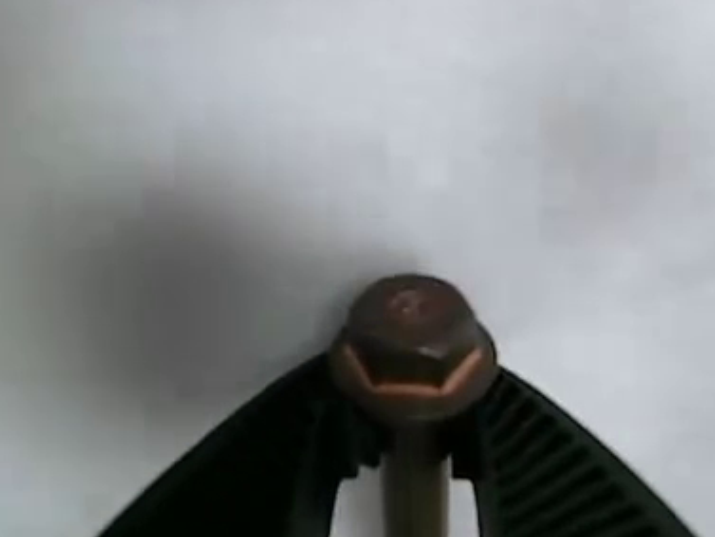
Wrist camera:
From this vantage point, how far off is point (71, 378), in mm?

135

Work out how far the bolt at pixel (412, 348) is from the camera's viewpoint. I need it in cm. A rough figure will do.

11

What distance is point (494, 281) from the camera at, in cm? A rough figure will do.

12

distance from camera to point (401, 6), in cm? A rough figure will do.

10

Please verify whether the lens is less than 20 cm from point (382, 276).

Yep

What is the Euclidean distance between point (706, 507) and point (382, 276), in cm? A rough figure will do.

7

